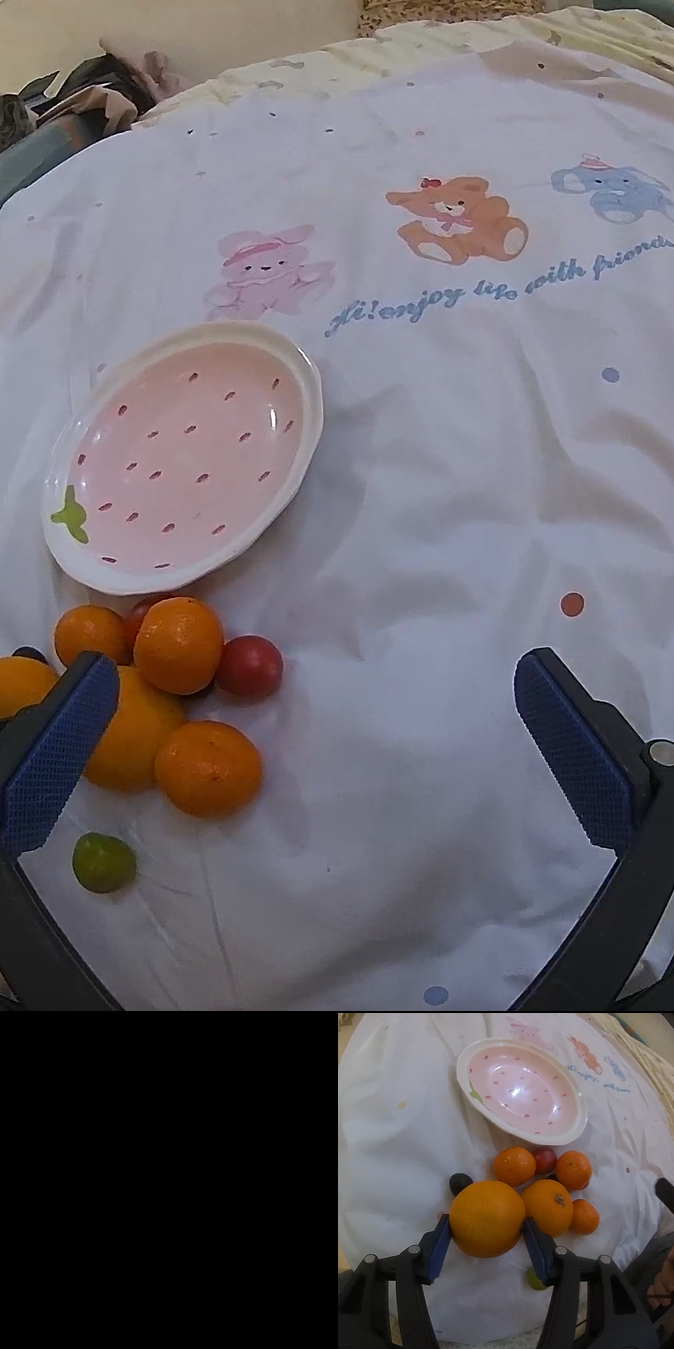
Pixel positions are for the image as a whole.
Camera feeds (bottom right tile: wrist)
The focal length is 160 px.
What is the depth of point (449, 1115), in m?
0.155
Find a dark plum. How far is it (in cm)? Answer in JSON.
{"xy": [459, 1183], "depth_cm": 13.8}
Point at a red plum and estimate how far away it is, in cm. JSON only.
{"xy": [544, 1160], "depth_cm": 16.4}
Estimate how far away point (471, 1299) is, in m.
0.127
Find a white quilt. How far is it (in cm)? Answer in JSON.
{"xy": [388, 1157], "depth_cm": 12.8}
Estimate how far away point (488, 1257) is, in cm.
10.8
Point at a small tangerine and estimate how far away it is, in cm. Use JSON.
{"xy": [584, 1217], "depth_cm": 14.4}
